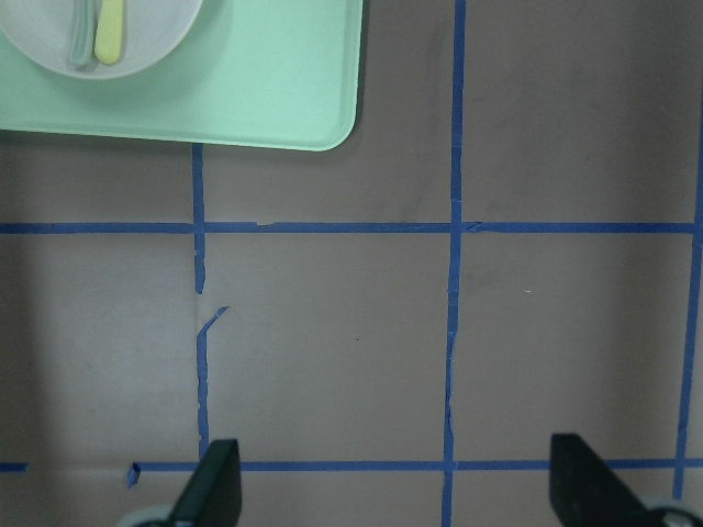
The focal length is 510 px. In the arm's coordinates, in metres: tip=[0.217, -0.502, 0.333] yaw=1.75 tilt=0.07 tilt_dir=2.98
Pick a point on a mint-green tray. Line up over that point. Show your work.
Mint-green tray: at (261, 74)
Where the gripper would land: (361, 313)
Gap right in the image ~ -0.085 m
Gap up in the image ~ 0.220 m
Image right, in the arm's axes = (cos(yaw), sin(yaw)) = (cos(1.75), sin(1.75)) = (-0.178, 0.984)
Image up, in the arm's axes = (-sin(yaw), cos(yaw)) = (-0.984, -0.178)
Move = gap right * image right + gap up * image up = -0.085 * (-0.178, 0.984) + 0.220 * (-0.984, -0.178) = (-0.201, -0.123) m
Target = tip + move = (0.217, -0.502) + (-0.201, -0.123) = (0.016, -0.625) m
Distance to move = sqrt((-0.201)**2 + (-0.123)**2) = 0.236 m
Lined up before the move (within 0.02 m)? 0.236 >= 0.02, so no
